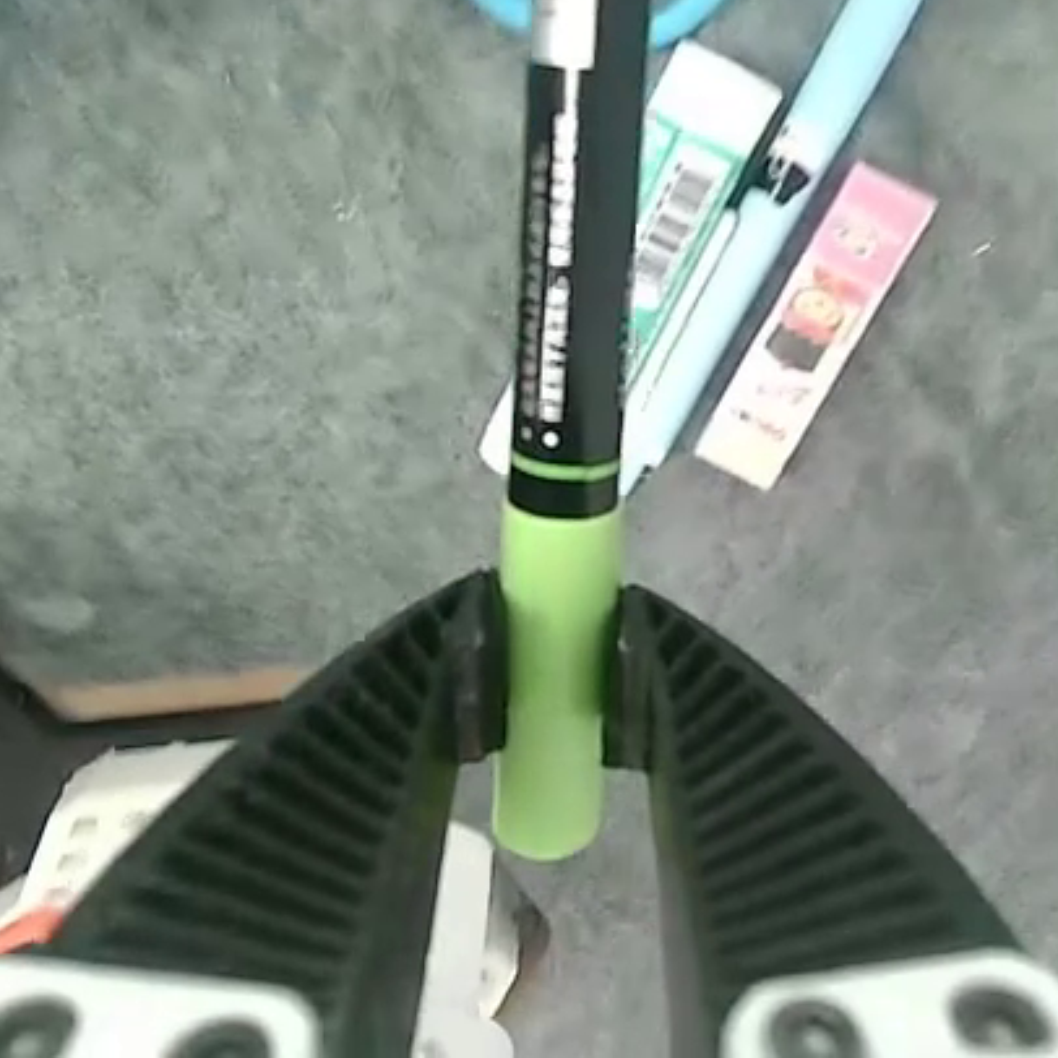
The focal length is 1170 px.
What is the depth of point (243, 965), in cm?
8.0
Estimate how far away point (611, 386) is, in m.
0.120
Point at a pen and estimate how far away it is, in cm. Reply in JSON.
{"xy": [577, 199], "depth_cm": 11.1}
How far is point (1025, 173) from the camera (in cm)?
21.3
